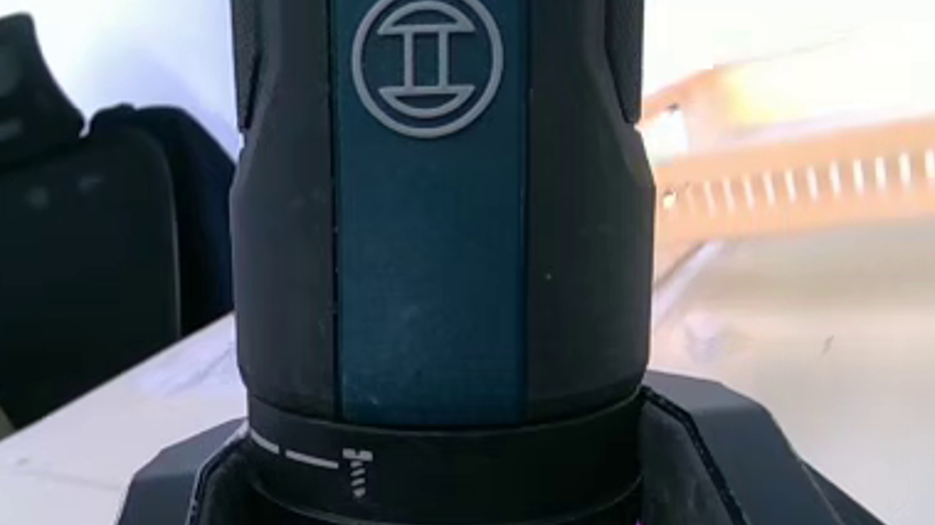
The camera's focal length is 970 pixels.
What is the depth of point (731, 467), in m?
0.072
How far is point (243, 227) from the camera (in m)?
0.083
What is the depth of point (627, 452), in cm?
8.6
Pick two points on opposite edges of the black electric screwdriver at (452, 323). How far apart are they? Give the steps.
Real size ≈ 3.6 cm
Edge pixels: (238, 325), (648, 323)
Apparent size = √((648 - 238)² + (325 - 323)²) = 410 px
